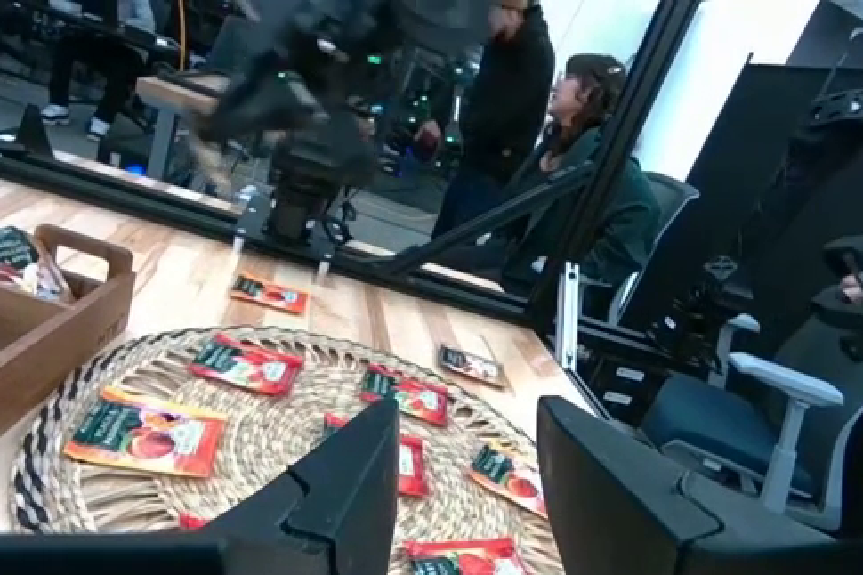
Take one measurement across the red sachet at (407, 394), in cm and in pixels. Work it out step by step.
True span ≈ 7.7 cm
Endpoints: (363, 380), (447, 408)
Apparent span = sqrt((447 - 363)^2 + (408 - 380)^2) = 89 px
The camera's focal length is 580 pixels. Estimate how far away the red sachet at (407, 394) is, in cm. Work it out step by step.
Depth = focal length * true span / apparent span = 580 * 7.7 / 89 = 50.2 cm
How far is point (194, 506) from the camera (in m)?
0.309
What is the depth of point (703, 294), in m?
0.865
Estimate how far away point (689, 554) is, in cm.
5.8
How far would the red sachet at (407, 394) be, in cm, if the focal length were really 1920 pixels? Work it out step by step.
Depth = focal length * true span / apparent span = 1920 * 7.7 / 89 = 166.1 cm
